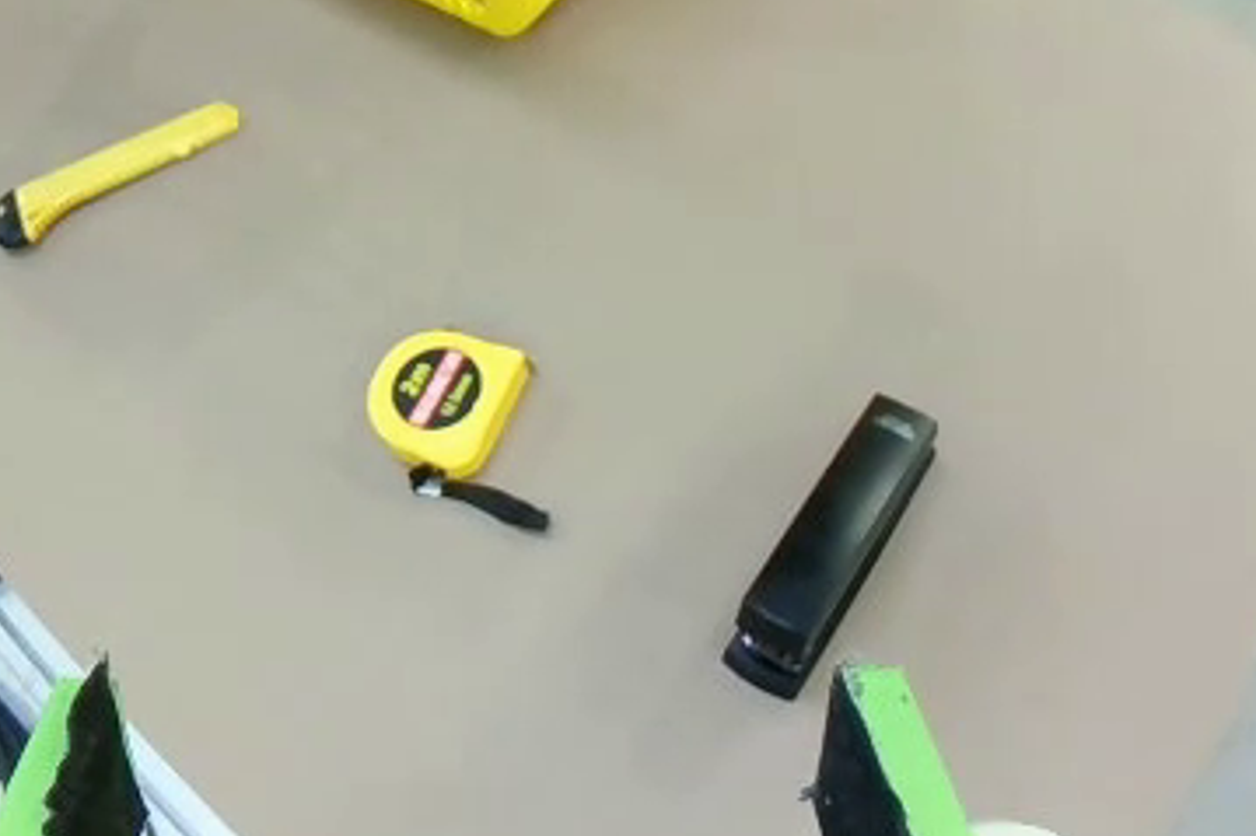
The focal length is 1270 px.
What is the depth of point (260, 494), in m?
0.545
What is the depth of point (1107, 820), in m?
0.404
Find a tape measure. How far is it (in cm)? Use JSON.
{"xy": [442, 393], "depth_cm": 52.9}
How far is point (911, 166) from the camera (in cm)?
56.4
